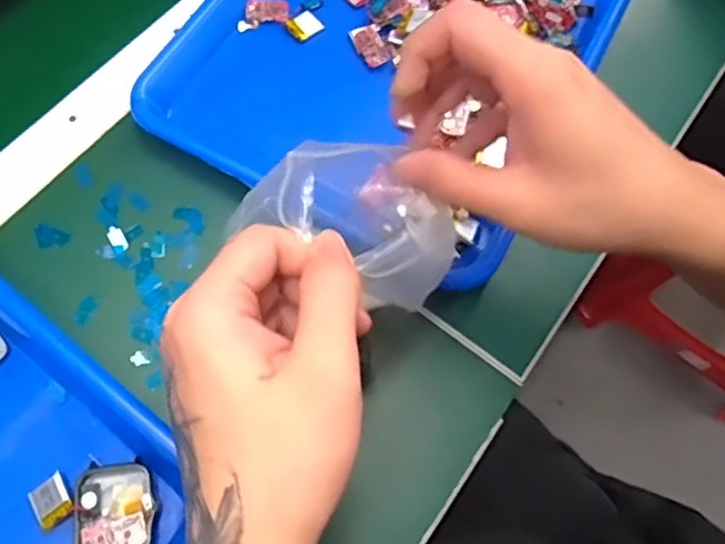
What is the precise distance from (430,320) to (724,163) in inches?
20.57

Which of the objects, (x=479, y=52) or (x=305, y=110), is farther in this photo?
(x=305, y=110)

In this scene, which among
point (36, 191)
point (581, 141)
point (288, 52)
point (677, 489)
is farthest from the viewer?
point (677, 489)

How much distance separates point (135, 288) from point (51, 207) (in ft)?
0.261

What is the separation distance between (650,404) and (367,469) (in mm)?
887

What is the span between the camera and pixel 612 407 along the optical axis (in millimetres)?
1118

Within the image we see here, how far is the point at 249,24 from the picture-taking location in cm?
44.4

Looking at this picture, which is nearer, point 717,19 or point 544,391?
point 717,19

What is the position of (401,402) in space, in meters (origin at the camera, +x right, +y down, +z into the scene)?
(0.020, 0.072, 0.373)

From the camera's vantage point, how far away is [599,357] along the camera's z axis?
43.75 inches

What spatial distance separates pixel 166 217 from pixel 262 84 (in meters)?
0.115

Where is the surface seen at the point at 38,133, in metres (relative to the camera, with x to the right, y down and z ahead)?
(-0.212, -0.090, 0.401)

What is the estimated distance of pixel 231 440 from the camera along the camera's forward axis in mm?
206

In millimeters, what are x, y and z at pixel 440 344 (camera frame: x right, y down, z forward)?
(43, 40, 381)

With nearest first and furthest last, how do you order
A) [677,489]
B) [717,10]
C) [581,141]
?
[581,141]
[717,10]
[677,489]

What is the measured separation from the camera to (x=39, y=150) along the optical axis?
1.303ft

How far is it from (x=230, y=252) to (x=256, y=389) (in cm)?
5.0

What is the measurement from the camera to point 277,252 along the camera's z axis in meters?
0.237

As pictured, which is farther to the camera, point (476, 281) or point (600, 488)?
point (600, 488)

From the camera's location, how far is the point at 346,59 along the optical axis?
438mm

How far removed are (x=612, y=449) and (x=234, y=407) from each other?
41.25 inches

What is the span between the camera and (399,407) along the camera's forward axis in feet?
1.220

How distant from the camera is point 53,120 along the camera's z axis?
1.333 ft
